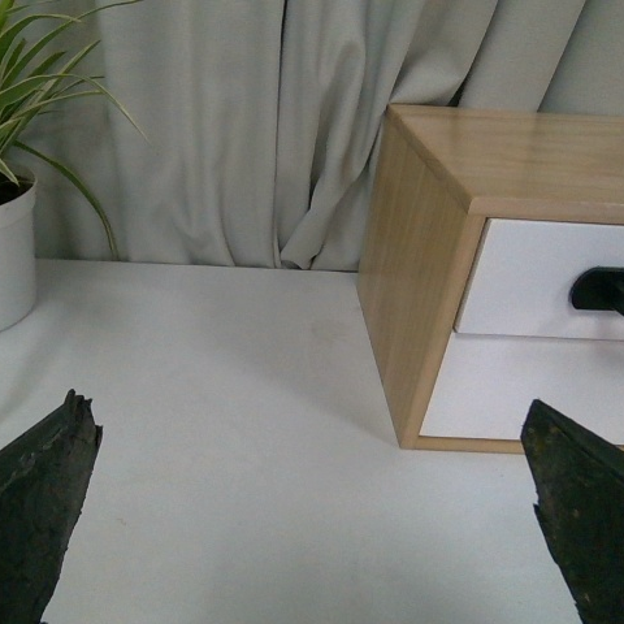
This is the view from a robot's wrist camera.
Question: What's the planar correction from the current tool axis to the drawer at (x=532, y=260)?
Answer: Right 15.4 centimetres and down 5.2 centimetres

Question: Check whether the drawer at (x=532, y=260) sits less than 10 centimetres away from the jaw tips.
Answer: No

